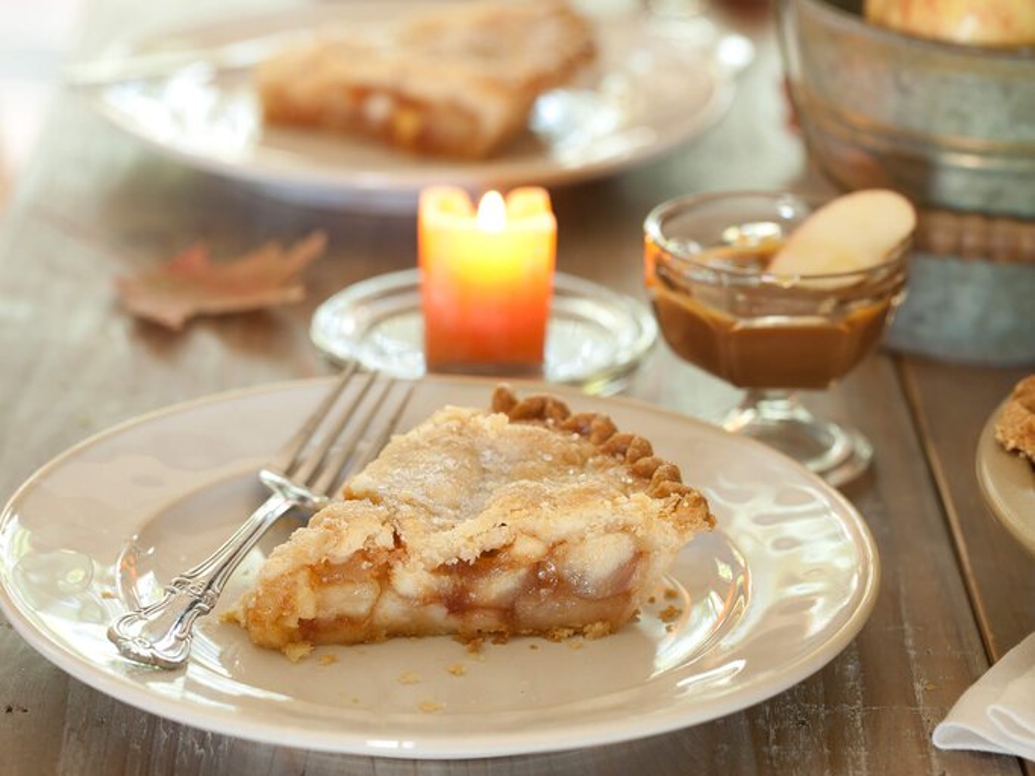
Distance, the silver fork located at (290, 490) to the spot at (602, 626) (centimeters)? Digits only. 10.5
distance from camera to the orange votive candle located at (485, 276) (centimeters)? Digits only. 78.0
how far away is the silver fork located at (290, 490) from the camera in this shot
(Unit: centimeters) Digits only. 67.3
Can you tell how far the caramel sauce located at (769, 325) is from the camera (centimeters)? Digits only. 72.3
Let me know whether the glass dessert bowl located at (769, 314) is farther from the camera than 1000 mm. no
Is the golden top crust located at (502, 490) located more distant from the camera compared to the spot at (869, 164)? no
